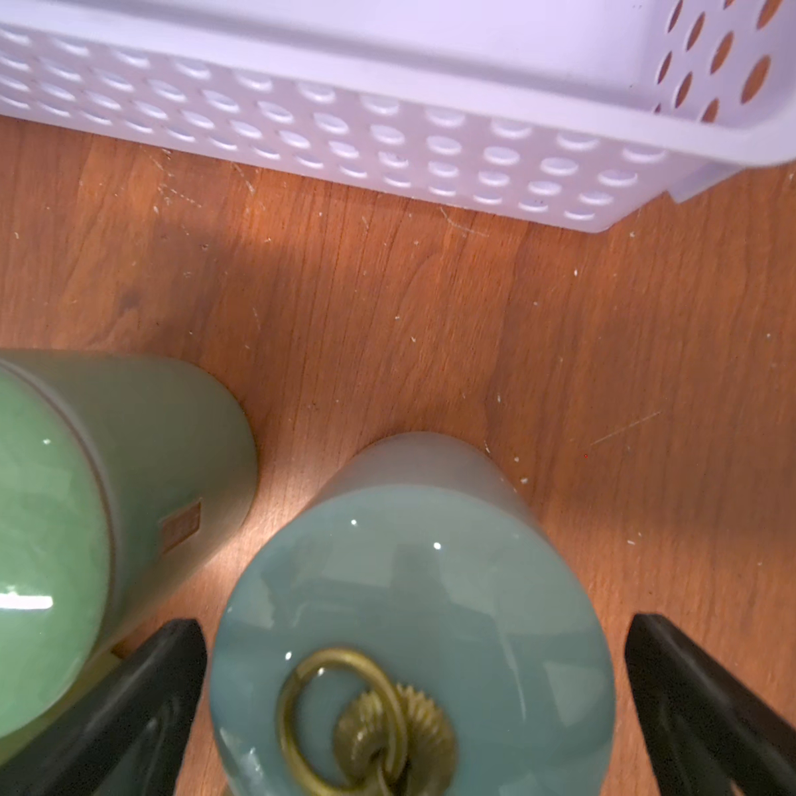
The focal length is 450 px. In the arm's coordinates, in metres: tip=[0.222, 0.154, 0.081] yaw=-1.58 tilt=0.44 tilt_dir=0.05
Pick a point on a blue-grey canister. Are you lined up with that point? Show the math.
Blue-grey canister: pixel (408, 587)
Going straight down, the gripper lands at: (423, 647)
Offset right in the picture ~ -0.002 m
Offset up in the picture ~ 0.019 m
Picture right, in the arm's axes = (cos(yaw), sin(yaw)) = (cos(-1.58), sin(-1.58)) = (-0.009, -1.000)
Picture up, in the arm's axes = (-sin(yaw), cos(yaw)) = (1.000, -0.009)
Move = offset right * picture right + offset up * picture up = -0.002 * (-0.009, -1.000) + 0.019 * (1.000, -0.009) = (0.019, 0.002) m
Goal = tip + move = (0.222, 0.154) + (0.019, 0.002) = (0.241, 0.156) m
Distance to move = sqrt(0.019**2 + 0.002**2) = 0.019 m
Lined up (within 0.02 m)? 0.019 < 0.02, so yes
